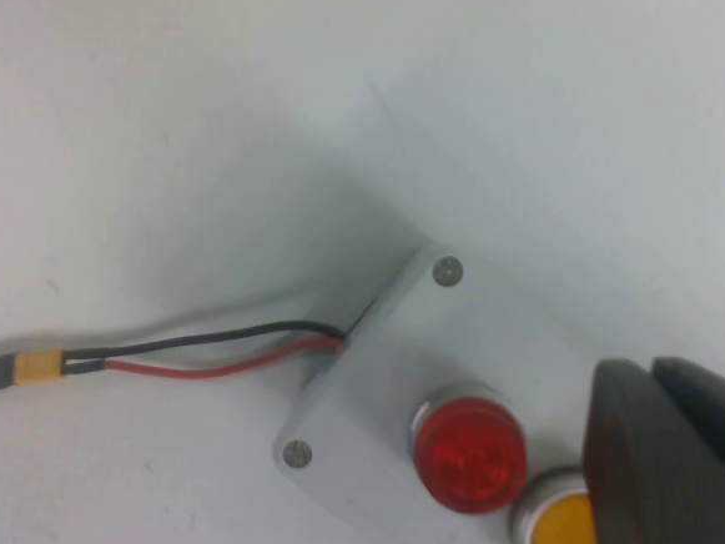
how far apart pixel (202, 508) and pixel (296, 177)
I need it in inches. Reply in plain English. Pixel (296, 177) lies at a distance from pixel (202, 508) of about 4.7 in.
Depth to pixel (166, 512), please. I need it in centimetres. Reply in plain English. Along the camera's viewing axis, pixel (166, 512) is 26.5 cm out.
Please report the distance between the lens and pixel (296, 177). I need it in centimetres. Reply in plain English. The depth of pixel (296, 177) is 25.6 cm.
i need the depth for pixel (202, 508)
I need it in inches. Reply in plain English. Pixel (202, 508) is at a depth of 10.4 in.
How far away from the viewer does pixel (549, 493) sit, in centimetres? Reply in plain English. The estimated depth of pixel (549, 493) from the camera is 18.2 cm.
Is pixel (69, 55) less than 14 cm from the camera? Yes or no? No.
